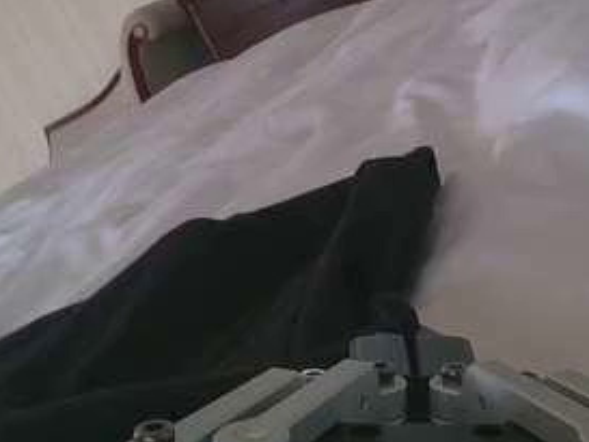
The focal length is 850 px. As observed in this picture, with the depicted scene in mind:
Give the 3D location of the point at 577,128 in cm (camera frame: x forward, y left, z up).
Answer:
(37.0, -12.8, 4.2)

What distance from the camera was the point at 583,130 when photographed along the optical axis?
365mm

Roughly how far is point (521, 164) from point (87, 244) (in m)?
0.39

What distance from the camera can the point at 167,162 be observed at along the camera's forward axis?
0.83 m

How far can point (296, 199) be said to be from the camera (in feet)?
1.39

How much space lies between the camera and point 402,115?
1.795 feet

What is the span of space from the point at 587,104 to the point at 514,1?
0.37 meters

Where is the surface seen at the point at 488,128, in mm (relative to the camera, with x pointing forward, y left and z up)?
(438, -103, 49)

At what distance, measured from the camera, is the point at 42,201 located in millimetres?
1051

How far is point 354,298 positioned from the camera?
322 mm

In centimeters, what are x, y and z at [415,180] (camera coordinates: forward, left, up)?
(38.8, -5.6, 1.9)

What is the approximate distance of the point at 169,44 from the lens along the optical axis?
11.077 feet

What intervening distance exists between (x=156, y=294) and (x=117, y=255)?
203 mm

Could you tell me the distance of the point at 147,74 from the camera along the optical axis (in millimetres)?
3287

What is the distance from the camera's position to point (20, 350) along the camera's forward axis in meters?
0.48

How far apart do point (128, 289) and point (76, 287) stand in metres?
0.16
